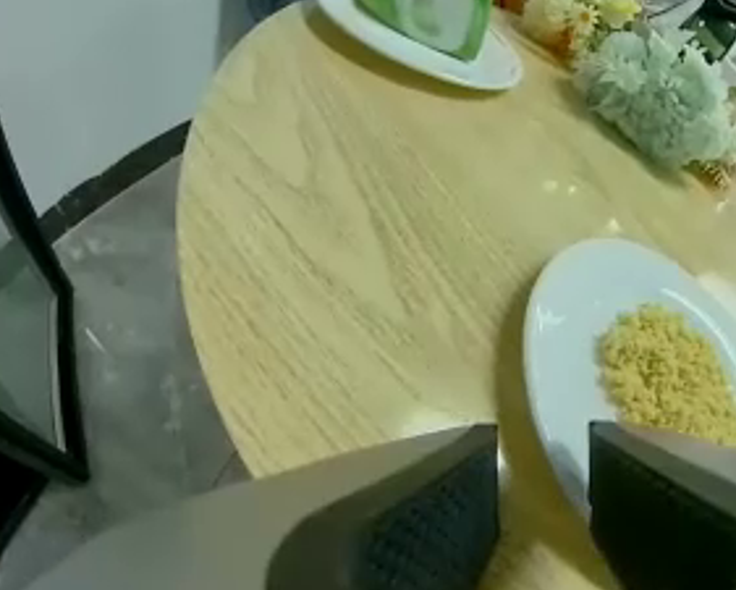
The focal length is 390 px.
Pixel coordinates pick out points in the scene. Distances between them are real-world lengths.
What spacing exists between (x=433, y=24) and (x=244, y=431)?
0.244 meters

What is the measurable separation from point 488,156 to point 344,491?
16.4 centimetres

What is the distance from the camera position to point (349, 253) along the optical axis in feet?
0.445

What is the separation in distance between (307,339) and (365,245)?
1.55 inches

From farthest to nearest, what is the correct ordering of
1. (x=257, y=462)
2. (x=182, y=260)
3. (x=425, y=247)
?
(x=425, y=247), (x=182, y=260), (x=257, y=462)

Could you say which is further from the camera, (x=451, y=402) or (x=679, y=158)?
(x=679, y=158)

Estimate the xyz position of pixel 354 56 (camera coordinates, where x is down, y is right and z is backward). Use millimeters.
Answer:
(-129, -16, -206)

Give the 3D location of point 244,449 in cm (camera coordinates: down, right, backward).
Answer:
(3.6, -3.0, -9.9)

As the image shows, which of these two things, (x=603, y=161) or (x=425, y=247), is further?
(x=603, y=161)

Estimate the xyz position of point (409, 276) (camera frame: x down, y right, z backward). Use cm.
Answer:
(-0.6, 1.4, -13.5)

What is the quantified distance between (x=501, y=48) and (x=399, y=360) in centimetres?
25.8

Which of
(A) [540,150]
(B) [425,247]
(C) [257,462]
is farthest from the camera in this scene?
(A) [540,150]

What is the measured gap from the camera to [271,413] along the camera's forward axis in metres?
0.104

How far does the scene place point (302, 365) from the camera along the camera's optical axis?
112 mm

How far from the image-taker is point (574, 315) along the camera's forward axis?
0.130 metres

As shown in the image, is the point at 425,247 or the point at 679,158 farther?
the point at 679,158

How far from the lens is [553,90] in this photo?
0.869 feet

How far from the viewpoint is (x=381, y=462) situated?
94mm

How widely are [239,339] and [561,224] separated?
5.67 inches

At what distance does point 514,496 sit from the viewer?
10.0 centimetres

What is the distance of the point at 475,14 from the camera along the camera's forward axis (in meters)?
0.213

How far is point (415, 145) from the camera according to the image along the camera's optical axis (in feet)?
0.576

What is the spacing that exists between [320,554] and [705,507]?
0.227ft
